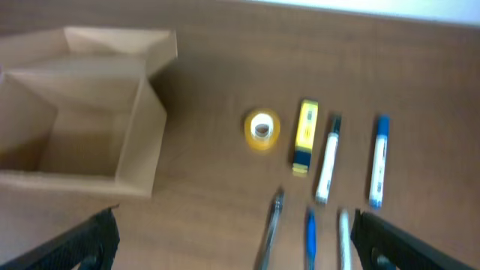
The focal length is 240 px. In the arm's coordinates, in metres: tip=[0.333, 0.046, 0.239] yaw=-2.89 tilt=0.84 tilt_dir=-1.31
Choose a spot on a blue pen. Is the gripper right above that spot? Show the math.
Blue pen: at (310, 221)
Where the gripper would land: (241, 234)
Offset right in the image ≈ 0.092 m
Offset up in the image ≈ 0.016 m
Image right, in the arm's axes = (cos(yaw), sin(yaw)) = (cos(-2.89), sin(-2.89)) = (-0.969, -0.249)
Image up, in the arm's axes = (-sin(yaw), cos(yaw)) = (0.249, -0.969)
Move = offset right × image right + offset up × image up = 0.092 × (-0.969, -0.249) + 0.016 × (0.249, -0.969) = (-0.085, -0.038) m
New position = tip + move = (0.333, 0.046) + (-0.085, -0.038) = (0.248, 0.008) m
Length of the move = √((-0.085)² + (-0.038)²) = 0.093 m
Lined up (within 0.02 m)? 0.093 ≥ 0.02, so no
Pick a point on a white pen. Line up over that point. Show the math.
White pen: at (332, 139)
Where the gripper would land: (241, 234)
Offset right in the image ≈ 0.134 m
Offset up in the image ≈ 0.129 m
Image right, in the arm's axes = (cos(yaw), sin(yaw)) = (cos(-2.89), sin(-2.89)) = (-0.969, -0.249)
Image up, in the arm's axes = (-sin(yaw), cos(yaw)) = (0.249, -0.969)
Move = offset right × image right + offset up × image up = 0.134 × (-0.969, -0.249) + 0.129 × (0.249, -0.969) = (-0.098, -0.158) m
New position = tip + move = (0.333, 0.046) + (-0.098, -0.158) = (0.235, -0.112) m
Length of the move = √((-0.098)² + (-0.158)²) = 0.186 m
Lined up before the move (within 0.02 m)? 0.186 ≥ 0.02, so no
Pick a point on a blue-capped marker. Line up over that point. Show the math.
Blue-capped marker: at (376, 198)
Where the gripper would land: (241, 234)
Offset right in the image ≈ 0.181 m
Offset up in the image ≈ 0.044 m
Image right, in the arm's axes = (cos(yaw), sin(yaw)) = (cos(-2.89), sin(-2.89)) = (-0.969, -0.249)
Image up, in the arm's axes = (-sin(yaw), cos(yaw)) = (0.249, -0.969)
Move = offset right × image right + offset up × image up = 0.181 × (-0.969, -0.249) + 0.044 × (0.249, -0.969) = (-0.164, -0.088) m
New position = tip + move = (0.333, 0.046) + (-0.164, -0.088) = (0.169, -0.042) m
Length of the move = √((-0.164)² + (-0.088)²) = 0.186 m
Lined up before the move (within 0.02 m)? 0.186 ≥ 0.02, so no
